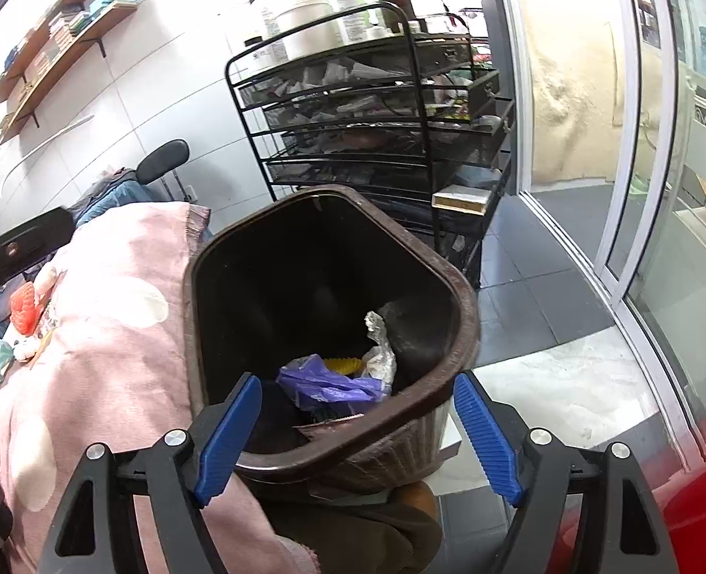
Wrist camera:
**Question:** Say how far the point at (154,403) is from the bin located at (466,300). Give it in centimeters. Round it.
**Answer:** roughly 21 centimeters

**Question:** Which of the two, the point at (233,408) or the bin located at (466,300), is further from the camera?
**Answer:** the bin located at (466,300)

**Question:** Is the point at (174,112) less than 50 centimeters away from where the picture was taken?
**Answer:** nope

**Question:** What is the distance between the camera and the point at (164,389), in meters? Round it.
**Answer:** roughly 0.17 meters

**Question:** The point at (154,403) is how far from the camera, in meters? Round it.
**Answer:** roughly 0.15 meters

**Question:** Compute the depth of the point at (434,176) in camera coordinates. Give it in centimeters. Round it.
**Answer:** roughly 49 centimeters

